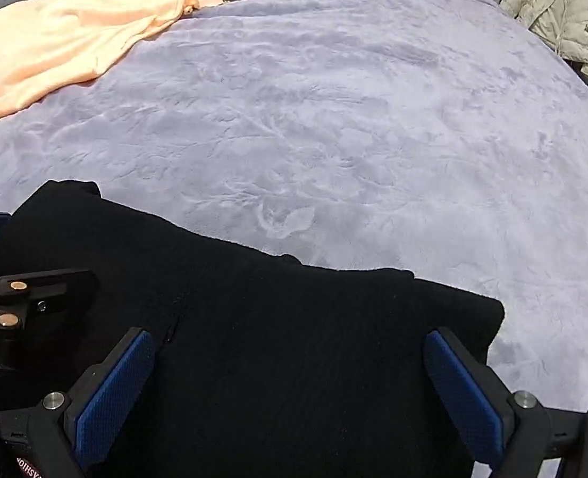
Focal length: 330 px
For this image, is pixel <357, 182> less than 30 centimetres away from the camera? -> yes
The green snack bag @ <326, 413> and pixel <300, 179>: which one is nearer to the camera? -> not in this picture
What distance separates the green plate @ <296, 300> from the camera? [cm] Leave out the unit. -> not in this picture
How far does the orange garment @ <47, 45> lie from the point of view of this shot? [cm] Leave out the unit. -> 38.5
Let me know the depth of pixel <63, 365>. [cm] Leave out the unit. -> 10.8
